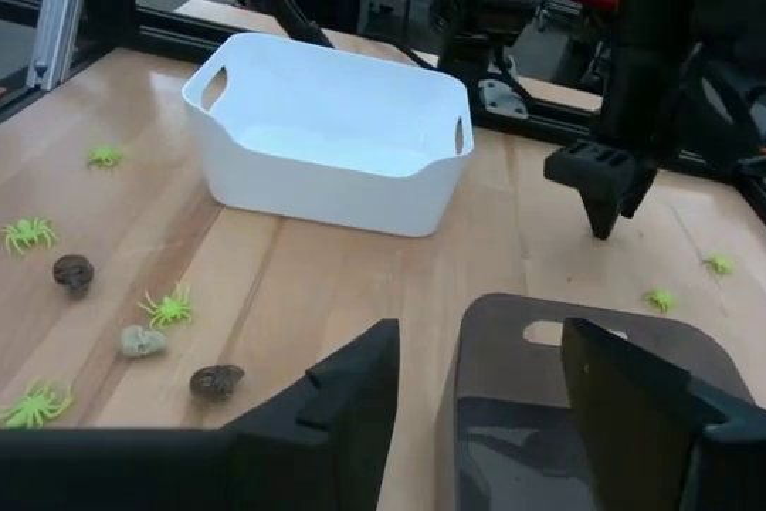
Question: If you kept only the pixel columns with index above width / 2, would the green spider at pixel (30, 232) still be visible?
Answer: no

Question: Judged from the camera's view, is the sentence 'the dark brown trinket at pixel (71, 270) is not on the gripper's right' true or false?
Answer: true

Question: Which way should the green spider slide to reach the farther side edge of the photo, left or right?
Answer: right

